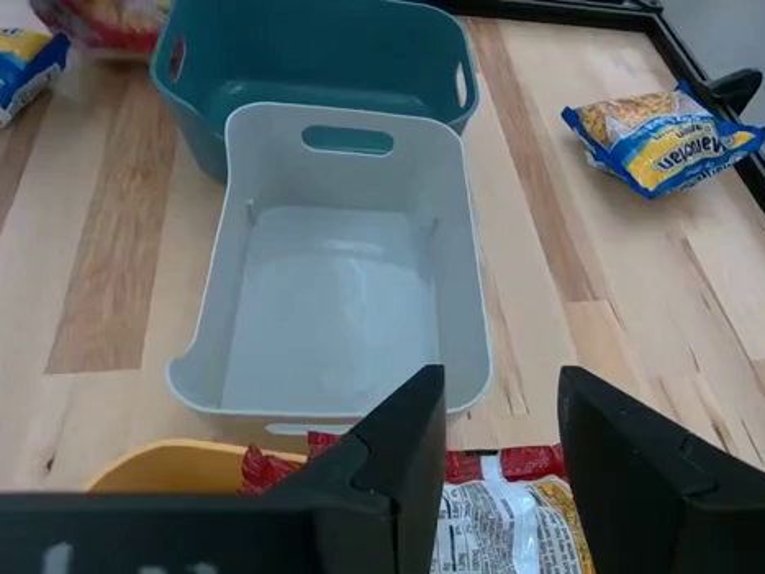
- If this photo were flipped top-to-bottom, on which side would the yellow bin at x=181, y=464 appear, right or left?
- left
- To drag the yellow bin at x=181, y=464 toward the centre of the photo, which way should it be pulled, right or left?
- right
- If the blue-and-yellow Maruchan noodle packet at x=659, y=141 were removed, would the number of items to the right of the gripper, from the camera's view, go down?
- yes
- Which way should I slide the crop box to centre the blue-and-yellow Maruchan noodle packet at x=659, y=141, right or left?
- right
